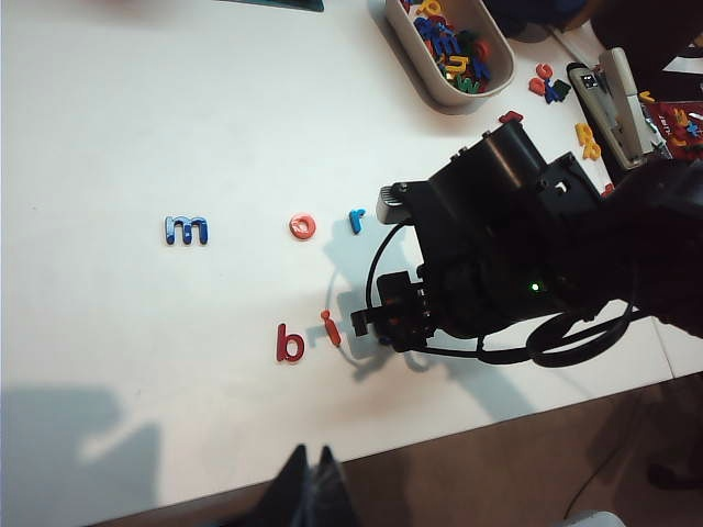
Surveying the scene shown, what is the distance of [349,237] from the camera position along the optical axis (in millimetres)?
494

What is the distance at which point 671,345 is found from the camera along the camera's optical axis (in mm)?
604

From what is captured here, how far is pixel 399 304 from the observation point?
357 mm

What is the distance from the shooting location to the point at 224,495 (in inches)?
14.83

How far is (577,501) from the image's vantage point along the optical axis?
4.474 feet

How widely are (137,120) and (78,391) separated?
240 mm

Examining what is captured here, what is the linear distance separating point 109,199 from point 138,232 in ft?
0.121

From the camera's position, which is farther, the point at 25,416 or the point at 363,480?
the point at 363,480

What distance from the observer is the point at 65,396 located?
0.361m

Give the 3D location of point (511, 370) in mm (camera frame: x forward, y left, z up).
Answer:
(509, -153, -108)

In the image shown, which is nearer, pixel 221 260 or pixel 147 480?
pixel 147 480

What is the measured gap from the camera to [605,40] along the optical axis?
776 millimetres

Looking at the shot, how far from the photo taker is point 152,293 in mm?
407

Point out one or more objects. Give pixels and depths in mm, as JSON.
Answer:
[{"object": "stapler", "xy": [615, 99], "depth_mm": 672}]

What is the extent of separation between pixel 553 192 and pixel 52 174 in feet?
1.264

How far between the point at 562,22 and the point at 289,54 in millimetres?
430

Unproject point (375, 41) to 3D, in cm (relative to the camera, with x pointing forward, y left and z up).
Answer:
(59.8, -1.7, 26.7)

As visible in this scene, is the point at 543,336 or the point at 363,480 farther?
the point at 363,480
